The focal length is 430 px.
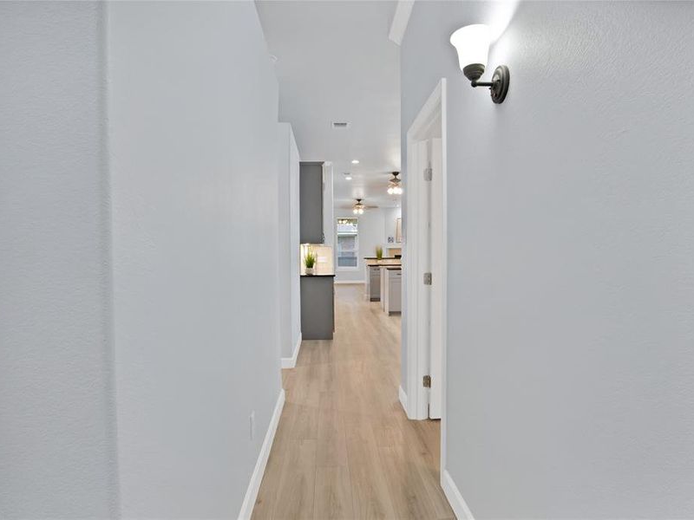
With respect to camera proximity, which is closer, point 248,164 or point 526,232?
point 526,232

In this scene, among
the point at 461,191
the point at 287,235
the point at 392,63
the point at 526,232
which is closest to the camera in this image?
the point at 526,232

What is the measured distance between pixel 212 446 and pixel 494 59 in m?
1.67

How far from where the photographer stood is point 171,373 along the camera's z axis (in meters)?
1.09

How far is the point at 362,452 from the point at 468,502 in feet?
2.92

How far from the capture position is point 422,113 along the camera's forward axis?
8.52ft

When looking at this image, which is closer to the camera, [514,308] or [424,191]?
[514,308]

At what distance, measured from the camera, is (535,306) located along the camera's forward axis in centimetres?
129

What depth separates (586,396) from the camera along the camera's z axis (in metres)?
1.04

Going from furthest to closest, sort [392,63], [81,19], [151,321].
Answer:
[392,63], [151,321], [81,19]

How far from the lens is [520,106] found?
136cm

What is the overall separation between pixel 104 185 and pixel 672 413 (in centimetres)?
110

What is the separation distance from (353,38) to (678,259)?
9.89ft

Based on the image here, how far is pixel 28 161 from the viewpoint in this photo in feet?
2.51

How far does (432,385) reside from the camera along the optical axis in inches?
123

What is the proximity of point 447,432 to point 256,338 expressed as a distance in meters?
1.08

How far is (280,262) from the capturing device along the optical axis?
14.3ft

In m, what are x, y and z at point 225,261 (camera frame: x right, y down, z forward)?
(-0.46, 0.01, 1.65)

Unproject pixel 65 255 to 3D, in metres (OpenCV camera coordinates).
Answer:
(-0.51, -0.01, 0.77)

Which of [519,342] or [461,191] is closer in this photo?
[519,342]

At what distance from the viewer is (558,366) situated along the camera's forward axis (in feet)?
3.83

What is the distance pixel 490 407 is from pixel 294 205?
3.62m

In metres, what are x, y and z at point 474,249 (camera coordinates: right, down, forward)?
(0.53, -0.04, 1.79)
